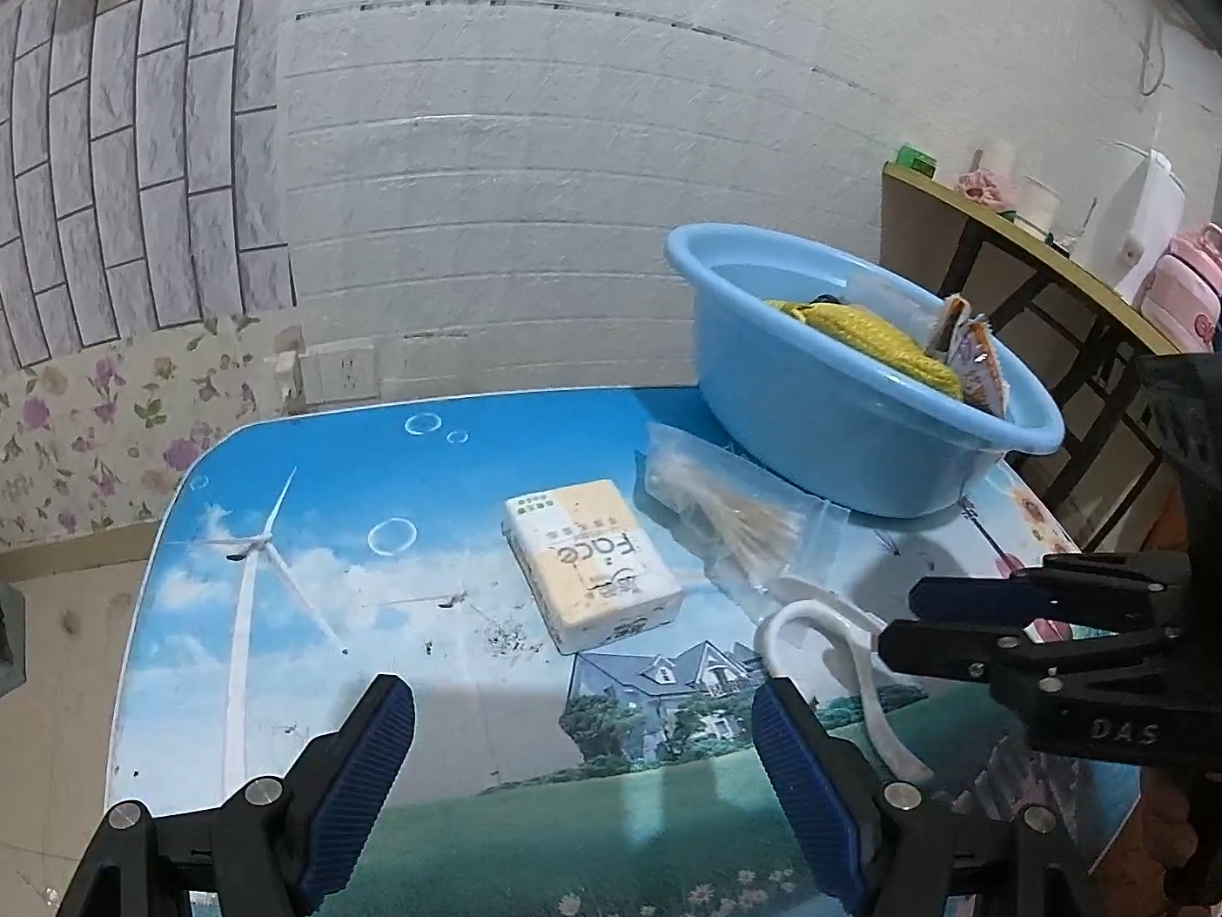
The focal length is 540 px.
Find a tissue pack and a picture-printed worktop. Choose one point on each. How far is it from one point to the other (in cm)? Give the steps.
Tissue pack: at (591, 563), depth ≈ 18.8 cm
Picture-printed worktop: at (299, 568), depth ≈ 19.9 cm
Offset in the image plane ≈ 12.0 cm
Depth offset = 19.9 - 18.8 = 1.1 cm
Distance = √(offset in the image plane² + depth offset²) = √(12.0² + 1.1²) = 12.1 cm
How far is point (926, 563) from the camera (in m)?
0.243
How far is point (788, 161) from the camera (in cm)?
59.9
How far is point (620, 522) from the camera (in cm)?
20.4
